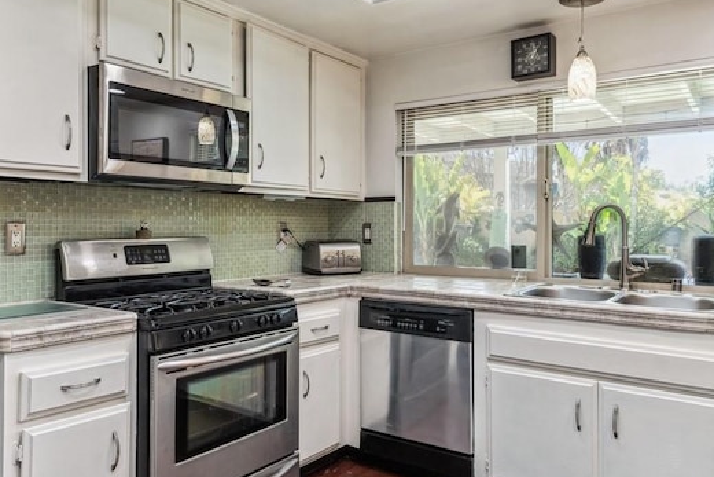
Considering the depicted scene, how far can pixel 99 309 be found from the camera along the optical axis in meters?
1.98

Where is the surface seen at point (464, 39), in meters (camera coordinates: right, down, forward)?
(0.60, -1.12, 3.16)

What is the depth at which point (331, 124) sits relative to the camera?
3.28 m

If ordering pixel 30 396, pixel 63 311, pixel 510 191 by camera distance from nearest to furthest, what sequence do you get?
pixel 30 396, pixel 63 311, pixel 510 191

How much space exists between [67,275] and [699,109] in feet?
9.31

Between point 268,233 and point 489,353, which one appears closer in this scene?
point 489,353

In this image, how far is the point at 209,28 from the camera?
2.51 meters

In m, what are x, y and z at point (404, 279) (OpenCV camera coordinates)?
(0.26, 0.23, 3.16)

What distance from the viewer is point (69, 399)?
172 cm

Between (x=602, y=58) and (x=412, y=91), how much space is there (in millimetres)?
1069

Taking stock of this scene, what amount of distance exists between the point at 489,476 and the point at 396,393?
555mm

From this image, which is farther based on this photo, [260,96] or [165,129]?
[260,96]

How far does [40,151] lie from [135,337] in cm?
73

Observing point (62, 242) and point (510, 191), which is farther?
point (510, 191)

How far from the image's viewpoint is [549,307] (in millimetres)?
2339

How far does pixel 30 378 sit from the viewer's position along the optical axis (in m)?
1.62

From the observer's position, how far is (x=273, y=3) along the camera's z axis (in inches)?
102

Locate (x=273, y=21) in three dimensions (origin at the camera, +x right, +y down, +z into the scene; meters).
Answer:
(-0.42, -1.10, 2.83)

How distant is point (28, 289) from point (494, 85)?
249cm

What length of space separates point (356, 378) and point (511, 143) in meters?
1.52

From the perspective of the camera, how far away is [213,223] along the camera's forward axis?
2906 mm

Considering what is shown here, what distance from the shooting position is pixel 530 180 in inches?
122

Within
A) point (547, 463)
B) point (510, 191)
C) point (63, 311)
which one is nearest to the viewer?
point (63, 311)
